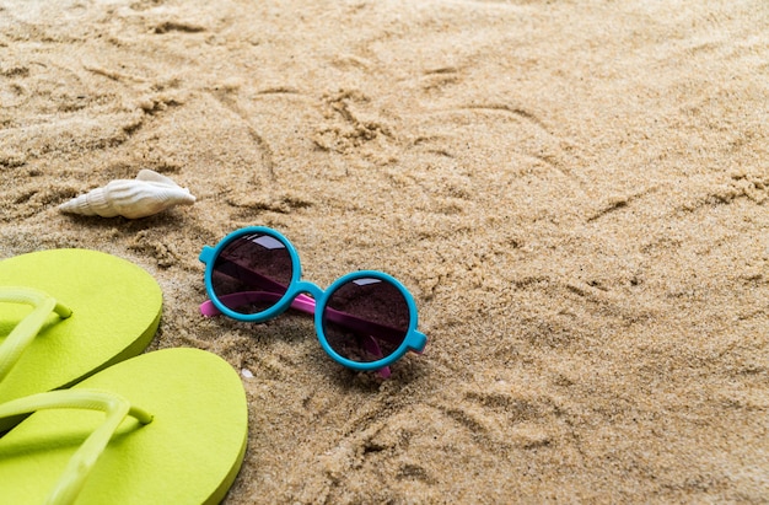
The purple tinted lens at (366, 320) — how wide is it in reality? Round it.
5cm

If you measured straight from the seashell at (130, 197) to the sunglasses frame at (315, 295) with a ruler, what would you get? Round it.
13cm

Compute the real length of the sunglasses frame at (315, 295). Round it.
14cm

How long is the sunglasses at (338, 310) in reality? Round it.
14cm

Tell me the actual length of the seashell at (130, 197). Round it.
8cm

